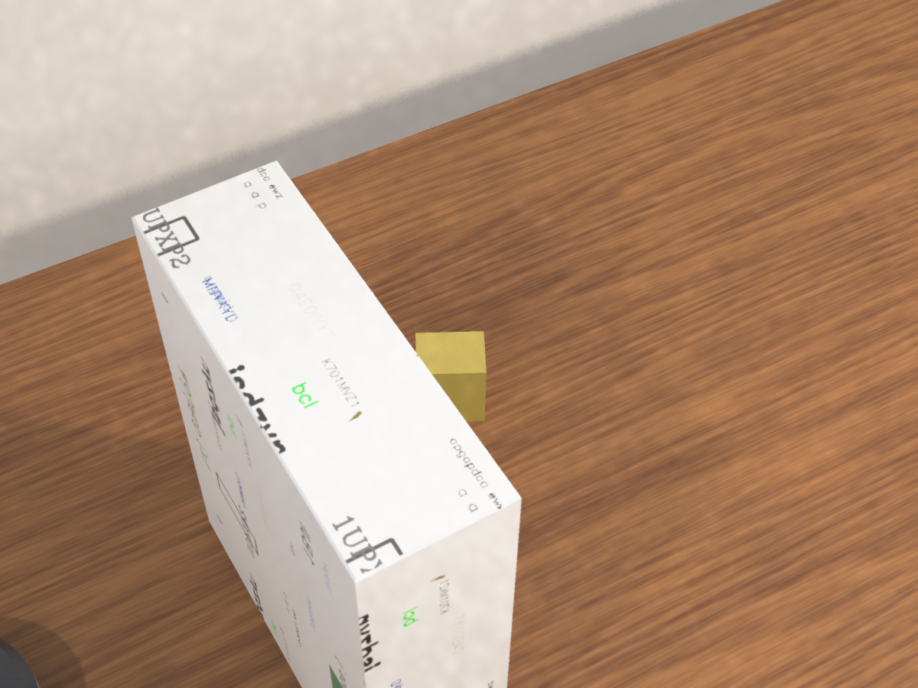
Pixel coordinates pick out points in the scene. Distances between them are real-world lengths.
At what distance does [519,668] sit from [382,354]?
209 millimetres

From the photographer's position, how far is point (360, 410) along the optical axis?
16.93 inches

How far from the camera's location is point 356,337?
0.448 metres

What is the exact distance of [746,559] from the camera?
0.628 metres

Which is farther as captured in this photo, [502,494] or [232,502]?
[232,502]

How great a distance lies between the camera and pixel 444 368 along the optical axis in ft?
2.117

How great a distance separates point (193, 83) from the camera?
0.916 meters

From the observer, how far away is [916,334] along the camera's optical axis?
71.0 cm

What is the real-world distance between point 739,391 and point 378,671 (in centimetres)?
30.3

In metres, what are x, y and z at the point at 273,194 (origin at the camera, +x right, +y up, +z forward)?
(-0.065, 0.052, 0.487)

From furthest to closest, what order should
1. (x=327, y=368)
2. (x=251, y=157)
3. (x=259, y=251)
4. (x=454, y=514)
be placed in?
(x=251, y=157), (x=259, y=251), (x=327, y=368), (x=454, y=514)

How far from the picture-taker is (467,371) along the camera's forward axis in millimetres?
644

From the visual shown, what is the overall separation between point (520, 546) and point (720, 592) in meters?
0.090

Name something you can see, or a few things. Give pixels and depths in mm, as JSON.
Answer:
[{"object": "block", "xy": [457, 368], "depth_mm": 645}]

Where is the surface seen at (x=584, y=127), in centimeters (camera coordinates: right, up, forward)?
(7.2, 12.4, 80.3)

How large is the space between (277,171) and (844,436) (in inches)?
12.70

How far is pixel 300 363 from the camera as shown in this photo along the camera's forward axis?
441 mm

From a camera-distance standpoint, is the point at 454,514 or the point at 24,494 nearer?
the point at 454,514
